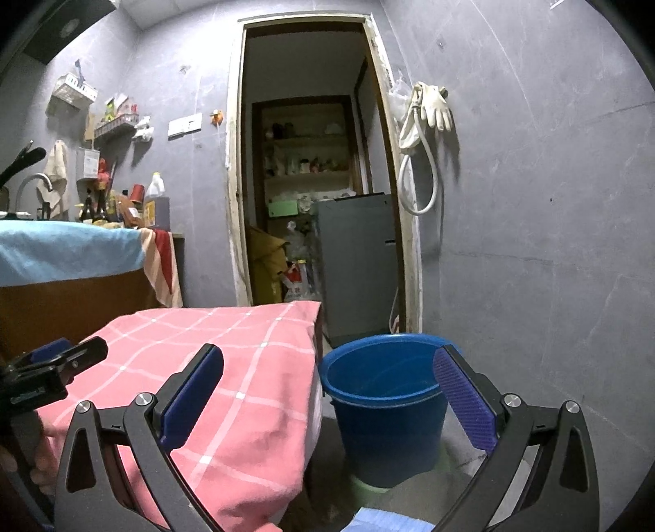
Does the doorway at (311,163) fall at a range of less than 500 cm from the camera? Yes or no? Yes
So is the blue bucket at (385,429) further from the camera than 20 cm, would you say? Yes or no? Yes
In the actual world, the blue bucket at (385,429) is how far from the grey cabinet at (356,261) (centimeters)? 108.3 cm
If I'm looking through this camera, how far away is the grey cabinet at (356,261) (centimeters)? 136.0 cm
Compute the depth of the spot at (359,488) in camera coordinates. Report lengths in centimeters. 38.5 cm
What's the camera depth reading for the spot at (119,303) (centimeters)? 49.3 cm
Is the spot at (217,97) at less than 53 cm from the camera? Yes or no? No
